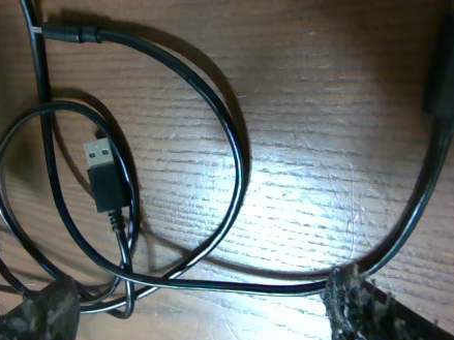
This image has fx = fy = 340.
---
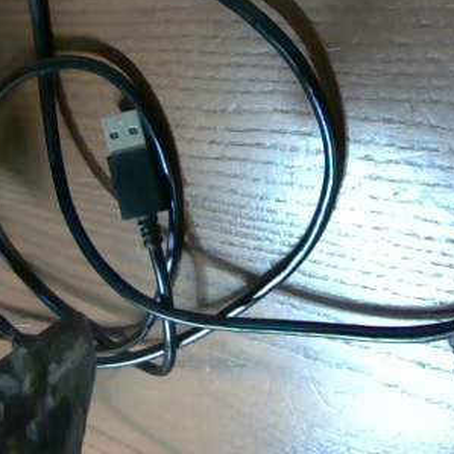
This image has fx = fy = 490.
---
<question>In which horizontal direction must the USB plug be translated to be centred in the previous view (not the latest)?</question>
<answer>right</answer>
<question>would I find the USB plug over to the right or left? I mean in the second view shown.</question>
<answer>left</answer>
